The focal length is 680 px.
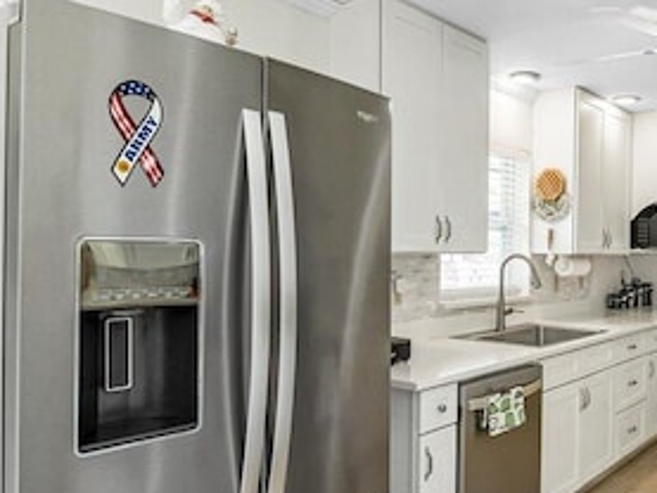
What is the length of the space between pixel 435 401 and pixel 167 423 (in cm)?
133

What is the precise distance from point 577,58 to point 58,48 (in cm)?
284

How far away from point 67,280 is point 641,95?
3982mm

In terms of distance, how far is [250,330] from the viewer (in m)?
1.61

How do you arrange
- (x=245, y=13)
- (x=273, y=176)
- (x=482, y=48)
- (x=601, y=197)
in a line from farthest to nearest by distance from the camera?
1. (x=601, y=197)
2. (x=482, y=48)
3. (x=245, y=13)
4. (x=273, y=176)

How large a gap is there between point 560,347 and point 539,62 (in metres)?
1.57

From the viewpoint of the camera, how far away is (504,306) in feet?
13.0

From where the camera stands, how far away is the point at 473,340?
3.73 metres

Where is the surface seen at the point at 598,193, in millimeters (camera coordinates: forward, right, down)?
(4353, 1830, -363)

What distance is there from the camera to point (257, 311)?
63.4 inches

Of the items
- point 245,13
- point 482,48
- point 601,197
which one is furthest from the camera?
point 601,197

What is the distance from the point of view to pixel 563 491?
3388 millimetres

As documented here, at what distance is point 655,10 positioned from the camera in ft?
8.76

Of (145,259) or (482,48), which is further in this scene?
(482,48)

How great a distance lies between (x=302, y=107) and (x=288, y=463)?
0.86 m

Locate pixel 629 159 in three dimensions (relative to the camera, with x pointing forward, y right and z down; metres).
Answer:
(4.74, 2.24, -0.65)

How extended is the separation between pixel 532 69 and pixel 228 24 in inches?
73.7

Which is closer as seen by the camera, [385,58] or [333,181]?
[333,181]

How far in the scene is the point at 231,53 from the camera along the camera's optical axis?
1590mm

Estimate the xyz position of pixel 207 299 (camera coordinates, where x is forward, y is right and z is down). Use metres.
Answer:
(1.57, -0.24, 0.11)

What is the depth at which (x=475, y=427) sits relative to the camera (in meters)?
2.76

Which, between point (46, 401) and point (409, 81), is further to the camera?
point (409, 81)

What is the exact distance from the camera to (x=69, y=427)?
1.42 metres
